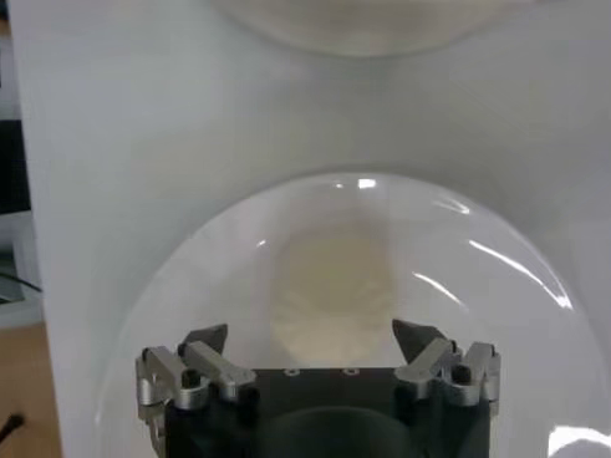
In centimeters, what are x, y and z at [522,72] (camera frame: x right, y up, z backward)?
(15.1, 10.9, -29.1)

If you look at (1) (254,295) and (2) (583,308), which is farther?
(2) (583,308)

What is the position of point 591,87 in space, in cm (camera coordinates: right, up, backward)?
(20.1, 9.9, -29.3)

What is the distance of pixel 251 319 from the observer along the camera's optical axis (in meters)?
0.259

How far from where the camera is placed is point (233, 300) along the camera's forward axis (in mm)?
256

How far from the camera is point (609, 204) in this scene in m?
0.288

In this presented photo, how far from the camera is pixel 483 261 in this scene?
264 millimetres

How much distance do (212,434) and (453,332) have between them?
187 millimetres

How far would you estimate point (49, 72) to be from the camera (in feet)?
0.892

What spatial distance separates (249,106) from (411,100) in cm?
11.1

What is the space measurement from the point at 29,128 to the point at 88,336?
0.144m

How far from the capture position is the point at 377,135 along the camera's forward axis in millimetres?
282

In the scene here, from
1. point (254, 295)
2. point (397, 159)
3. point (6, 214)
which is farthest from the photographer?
point (6, 214)

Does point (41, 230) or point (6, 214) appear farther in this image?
point (6, 214)

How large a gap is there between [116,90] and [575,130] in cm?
31.8

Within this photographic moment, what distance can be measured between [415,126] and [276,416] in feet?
0.706

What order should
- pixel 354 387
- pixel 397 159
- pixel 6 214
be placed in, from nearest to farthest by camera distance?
1. pixel 354 387
2. pixel 397 159
3. pixel 6 214

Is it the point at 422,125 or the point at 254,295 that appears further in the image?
the point at 422,125

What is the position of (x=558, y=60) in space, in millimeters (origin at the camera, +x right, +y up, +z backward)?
(178, 118, -293)

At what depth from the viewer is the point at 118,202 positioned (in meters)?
0.268

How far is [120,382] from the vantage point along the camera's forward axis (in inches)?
9.36

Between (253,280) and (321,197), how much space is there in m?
0.067

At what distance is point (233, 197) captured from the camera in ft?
0.895
